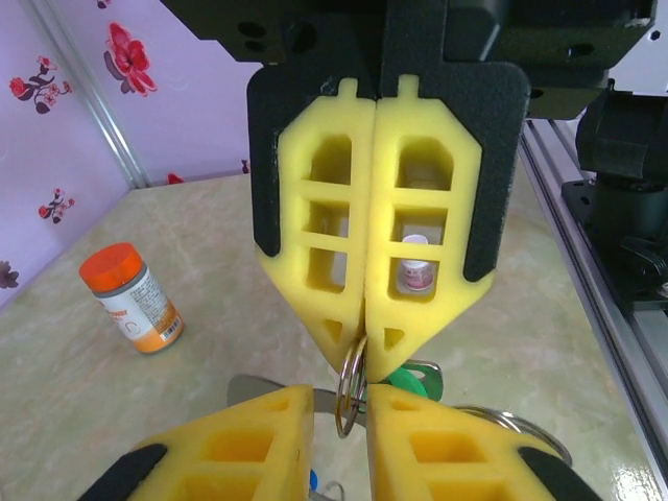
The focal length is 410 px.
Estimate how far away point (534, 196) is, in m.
0.490
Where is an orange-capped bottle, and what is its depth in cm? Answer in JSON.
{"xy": [117, 276], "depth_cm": 36.6}
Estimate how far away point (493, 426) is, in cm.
7.1
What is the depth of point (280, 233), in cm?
9.0
